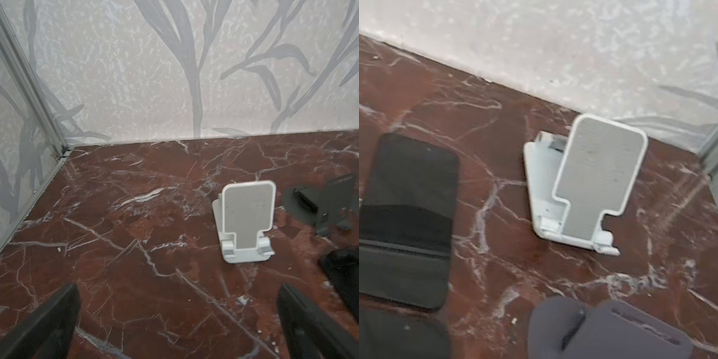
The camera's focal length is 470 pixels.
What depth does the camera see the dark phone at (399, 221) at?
It's roughly 33.8 cm from the lens.

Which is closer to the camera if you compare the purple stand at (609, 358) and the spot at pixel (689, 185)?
Pretty sure it's the purple stand at (609, 358).

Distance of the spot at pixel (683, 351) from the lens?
The camera is 27.5 cm from the spot at pixel (683, 351).

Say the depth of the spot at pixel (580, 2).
I'd estimate 52.6 cm.

